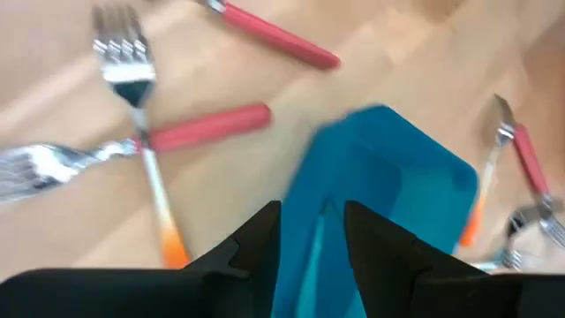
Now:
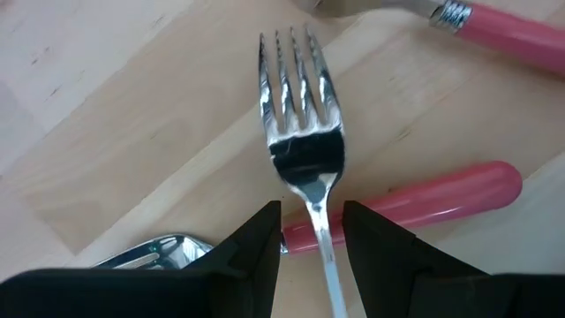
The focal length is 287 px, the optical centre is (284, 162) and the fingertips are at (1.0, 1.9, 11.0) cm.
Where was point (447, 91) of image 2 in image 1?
[223, 50]
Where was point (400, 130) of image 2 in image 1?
[196, 69]
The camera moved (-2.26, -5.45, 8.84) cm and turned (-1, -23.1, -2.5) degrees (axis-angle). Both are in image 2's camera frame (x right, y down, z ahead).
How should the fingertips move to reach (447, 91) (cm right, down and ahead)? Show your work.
In image 1: (223, 50)
Lens distortion: small
Corrected for the turn = (223, 50) rotated by (1, 23.1, 2.5) degrees = (345, 44)
Parallax in x = 345 - 447 = -102 px
Pixels from centre = 345 - 284 = 61 px
Depth = (focal length × move right - pixels from centre × move ahead) / parallax = (287 × (-2.26) - 61 × 8.84) / (-102) = (-648.62 - 539.24) / (-102) = -1187.86 / (-102) = 11.6 cm
Right of the camera = (x - centre x) × depth / focal length = (447 - 284) × 11.6 / 287 = 6.6 cm
Down from the camera = (y - centre y) × depth / focal length = (91 - 162) × 11.6 / 287 = -2.9 cm
From the fingertips = (right, down, depth) - fingertips = (6.6, -2.9, 11.6) - (1.0, 1.9, 11.0) = (5.6, -4.8, 0.6) cm
Would closing now pinch that exact spot? no
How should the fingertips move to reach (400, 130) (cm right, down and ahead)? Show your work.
In image 1: (196, 69)
Lens distortion: small
Corrected for the turn = (196, 69) rotated by (1, 23.1, 2.5) degrees = (318, 66)
Parallax in x = 318 - 400 = -82 px
Pixels from centre = 318 - 284 = 34 px
Depth = (focal length × move right - pixels from centre × move ahead) / parallax = (287 × (-2.26) - 34 × 8.84) / (-82) = (-648.62 - 300.56) / (-82) = -949.18 / (-82) = 11.6 cm
Right of the camera = (x - centre x) × depth / focal length = (400 - 284) × 11.6 / 287 = 4.7 cm
Down from the camera = (y - centre y) × depth / focal length = (130 - 162) × 11.6 / 287 = -1.3 cm
From the fingertips = (right, down, depth) - fingertips = (4.7, -1.3, 11.6) - (1.0, 1.9, 11.0) = (3.7, -3.2, 0.6) cm
Would closing now pinch that exact spot? no
